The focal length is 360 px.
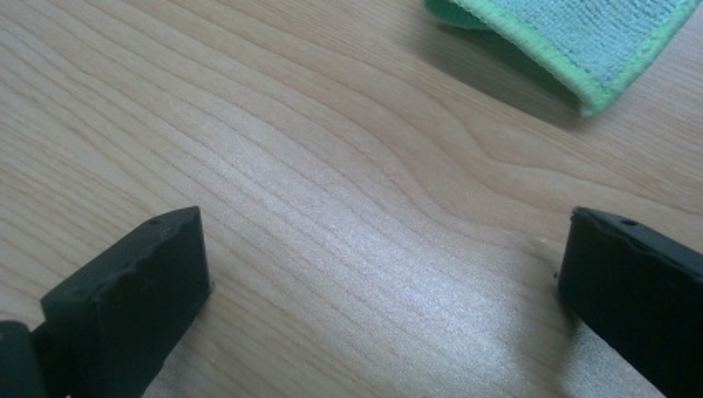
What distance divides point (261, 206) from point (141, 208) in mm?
36

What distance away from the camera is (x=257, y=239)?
10.4cm

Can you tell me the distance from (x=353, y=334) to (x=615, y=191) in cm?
9.2

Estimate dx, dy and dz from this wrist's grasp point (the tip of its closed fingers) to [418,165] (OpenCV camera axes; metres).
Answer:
(0.013, -0.019, 0.003)

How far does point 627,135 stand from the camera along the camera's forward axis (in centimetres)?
12.1

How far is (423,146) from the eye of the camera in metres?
0.12

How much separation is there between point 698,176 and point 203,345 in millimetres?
157

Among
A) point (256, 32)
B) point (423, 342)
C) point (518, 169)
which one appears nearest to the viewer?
point (423, 342)

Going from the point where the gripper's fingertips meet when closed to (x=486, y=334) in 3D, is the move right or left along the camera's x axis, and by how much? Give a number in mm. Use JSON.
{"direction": "right", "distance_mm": 27}

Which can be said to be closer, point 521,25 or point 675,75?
point 521,25

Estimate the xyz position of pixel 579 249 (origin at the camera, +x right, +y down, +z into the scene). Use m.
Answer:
(0.051, 0.011, 0.080)

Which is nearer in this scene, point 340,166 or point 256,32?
point 340,166

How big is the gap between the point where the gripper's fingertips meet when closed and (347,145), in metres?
0.03

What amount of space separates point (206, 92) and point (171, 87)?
0.01 metres

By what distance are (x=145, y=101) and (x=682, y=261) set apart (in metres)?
0.15

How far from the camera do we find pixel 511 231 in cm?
10.6

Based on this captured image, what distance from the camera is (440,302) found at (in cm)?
9.7

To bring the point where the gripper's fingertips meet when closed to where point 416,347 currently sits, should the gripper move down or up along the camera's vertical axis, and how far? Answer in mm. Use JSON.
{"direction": "down", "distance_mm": 30}

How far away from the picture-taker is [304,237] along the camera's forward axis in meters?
0.10

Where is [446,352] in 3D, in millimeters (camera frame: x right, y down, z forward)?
(25, 39, 92)

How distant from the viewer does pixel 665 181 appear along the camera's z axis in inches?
4.45

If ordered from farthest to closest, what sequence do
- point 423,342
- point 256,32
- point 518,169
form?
point 256,32 → point 518,169 → point 423,342

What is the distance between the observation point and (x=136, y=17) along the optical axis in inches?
5.69

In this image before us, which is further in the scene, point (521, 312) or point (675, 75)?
point (675, 75)

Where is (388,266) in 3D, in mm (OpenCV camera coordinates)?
(11, 19, 101)

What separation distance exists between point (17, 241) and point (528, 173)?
0.15 metres

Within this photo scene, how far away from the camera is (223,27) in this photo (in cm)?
14.2
